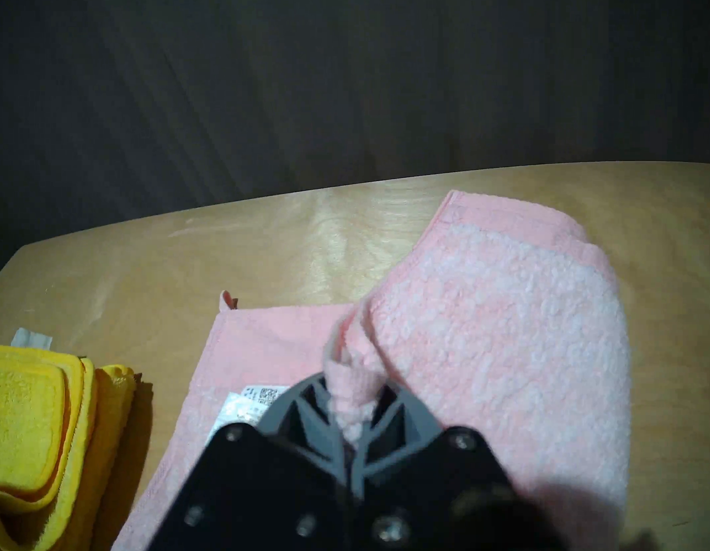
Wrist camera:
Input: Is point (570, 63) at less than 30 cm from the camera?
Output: No.
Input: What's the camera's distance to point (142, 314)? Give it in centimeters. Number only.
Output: 26.0
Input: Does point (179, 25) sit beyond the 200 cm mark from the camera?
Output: No.
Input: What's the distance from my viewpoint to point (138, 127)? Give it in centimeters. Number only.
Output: 89.0
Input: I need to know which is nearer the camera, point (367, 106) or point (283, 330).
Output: point (283, 330)
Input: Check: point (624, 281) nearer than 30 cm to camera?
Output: Yes.
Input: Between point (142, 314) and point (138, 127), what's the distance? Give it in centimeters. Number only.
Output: 92.8
